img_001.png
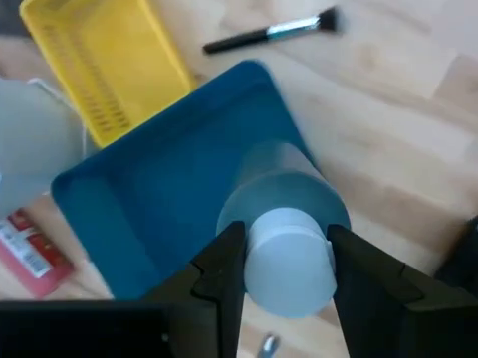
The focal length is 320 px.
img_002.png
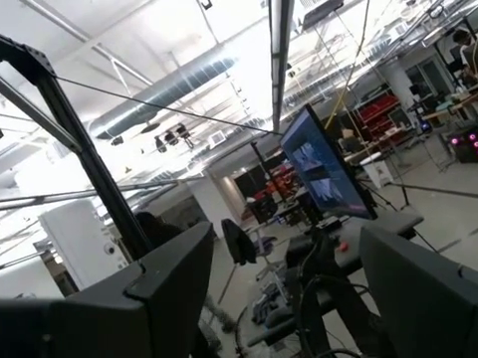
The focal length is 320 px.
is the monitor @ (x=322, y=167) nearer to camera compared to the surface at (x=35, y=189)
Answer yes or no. yes
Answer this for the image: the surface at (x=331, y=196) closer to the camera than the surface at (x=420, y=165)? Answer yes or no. yes
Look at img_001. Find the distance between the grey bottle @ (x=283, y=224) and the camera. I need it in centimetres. 8.9 cm
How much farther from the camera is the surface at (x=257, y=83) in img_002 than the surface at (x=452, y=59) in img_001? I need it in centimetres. 505.0 cm
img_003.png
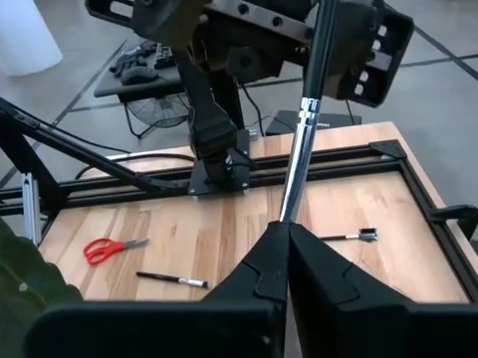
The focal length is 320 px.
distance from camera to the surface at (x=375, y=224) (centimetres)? 54.8 cm
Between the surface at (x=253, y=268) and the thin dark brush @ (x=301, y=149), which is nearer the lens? the surface at (x=253, y=268)
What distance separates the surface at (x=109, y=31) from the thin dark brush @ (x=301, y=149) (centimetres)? 566.4 cm
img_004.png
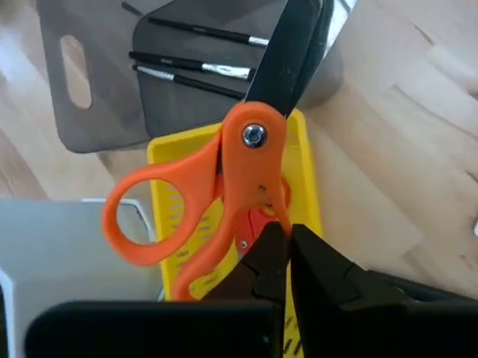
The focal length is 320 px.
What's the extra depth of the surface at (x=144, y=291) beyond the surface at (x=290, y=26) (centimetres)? 15.8 cm
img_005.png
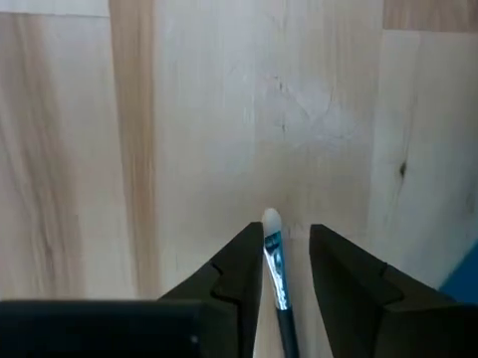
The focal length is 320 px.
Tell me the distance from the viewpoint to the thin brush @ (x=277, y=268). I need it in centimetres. 11.9 cm
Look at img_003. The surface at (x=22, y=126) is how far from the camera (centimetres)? 59.9 cm
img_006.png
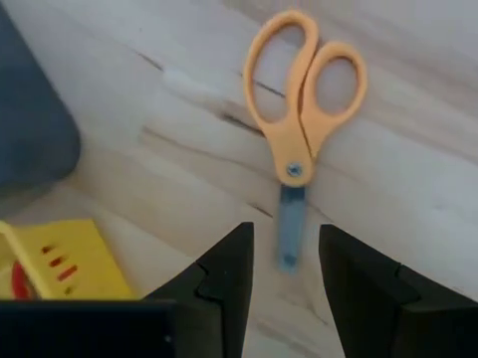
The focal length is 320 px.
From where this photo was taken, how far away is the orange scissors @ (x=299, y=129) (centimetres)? 15.1 cm
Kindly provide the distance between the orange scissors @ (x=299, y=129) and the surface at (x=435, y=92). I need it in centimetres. 6.3 cm
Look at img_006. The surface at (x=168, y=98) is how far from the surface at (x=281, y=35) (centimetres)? 6.4 cm
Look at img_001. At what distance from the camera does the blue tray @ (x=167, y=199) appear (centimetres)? 38.4 cm
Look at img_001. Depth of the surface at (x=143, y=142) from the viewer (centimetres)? 35.4 cm
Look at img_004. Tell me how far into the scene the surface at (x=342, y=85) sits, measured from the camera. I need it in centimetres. 22.2 cm
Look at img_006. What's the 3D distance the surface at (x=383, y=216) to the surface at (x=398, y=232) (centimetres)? 1.1 cm
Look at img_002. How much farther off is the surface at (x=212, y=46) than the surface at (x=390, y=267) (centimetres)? 402.1 cm
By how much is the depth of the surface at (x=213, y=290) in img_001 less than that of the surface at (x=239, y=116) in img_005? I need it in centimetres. 4.5 cm
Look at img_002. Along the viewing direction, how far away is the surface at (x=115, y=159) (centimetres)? 522.3 cm
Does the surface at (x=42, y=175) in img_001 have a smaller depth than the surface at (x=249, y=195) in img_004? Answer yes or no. no
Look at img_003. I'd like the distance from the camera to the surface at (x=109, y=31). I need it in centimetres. 493.9 cm
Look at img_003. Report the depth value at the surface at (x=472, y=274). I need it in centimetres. 43.4 cm
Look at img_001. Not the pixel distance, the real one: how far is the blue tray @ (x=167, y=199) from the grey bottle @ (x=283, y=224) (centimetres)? 31.0 cm
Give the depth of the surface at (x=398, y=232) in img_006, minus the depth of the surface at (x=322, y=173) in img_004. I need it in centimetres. -7.5 cm
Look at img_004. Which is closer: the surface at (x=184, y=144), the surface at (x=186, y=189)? the surface at (x=186, y=189)
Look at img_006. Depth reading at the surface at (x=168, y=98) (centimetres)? 16.9 cm
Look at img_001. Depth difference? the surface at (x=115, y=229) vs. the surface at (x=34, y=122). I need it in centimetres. 7.1 cm
